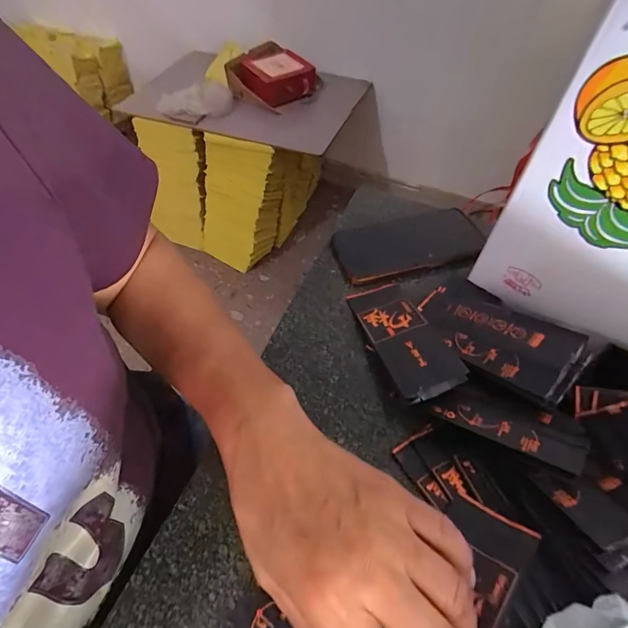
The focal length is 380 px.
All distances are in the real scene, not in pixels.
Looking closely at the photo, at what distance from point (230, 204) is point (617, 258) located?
3.992ft

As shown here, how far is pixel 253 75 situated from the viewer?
128.1cm

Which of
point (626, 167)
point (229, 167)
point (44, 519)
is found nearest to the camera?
point (44, 519)

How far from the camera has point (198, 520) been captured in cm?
25.9

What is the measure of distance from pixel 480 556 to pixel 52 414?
0.251 meters

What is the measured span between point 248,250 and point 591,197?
46.95 inches

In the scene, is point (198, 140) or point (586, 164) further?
point (198, 140)

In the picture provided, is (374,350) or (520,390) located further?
(374,350)

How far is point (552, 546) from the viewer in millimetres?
221

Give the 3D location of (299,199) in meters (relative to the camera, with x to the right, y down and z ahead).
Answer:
(-0.058, -0.448, 1.478)

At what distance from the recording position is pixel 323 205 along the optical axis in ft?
5.375

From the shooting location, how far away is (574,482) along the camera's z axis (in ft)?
0.760

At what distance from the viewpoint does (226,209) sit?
1335 millimetres

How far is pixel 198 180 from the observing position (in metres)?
1.339

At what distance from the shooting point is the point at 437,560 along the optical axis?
0.603ft

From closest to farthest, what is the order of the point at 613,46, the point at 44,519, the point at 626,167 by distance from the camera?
the point at 44,519 < the point at 613,46 < the point at 626,167

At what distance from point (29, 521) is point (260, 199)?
117.9 cm

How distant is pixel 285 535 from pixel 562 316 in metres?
0.292

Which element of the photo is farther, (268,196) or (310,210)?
(310,210)

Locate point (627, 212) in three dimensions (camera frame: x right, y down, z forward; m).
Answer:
(0.207, -0.067, 0.249)

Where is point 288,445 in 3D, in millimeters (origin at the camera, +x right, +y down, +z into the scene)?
(-14, 72, 207)

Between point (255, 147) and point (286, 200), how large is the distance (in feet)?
1.074

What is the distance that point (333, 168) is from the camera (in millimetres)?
1663
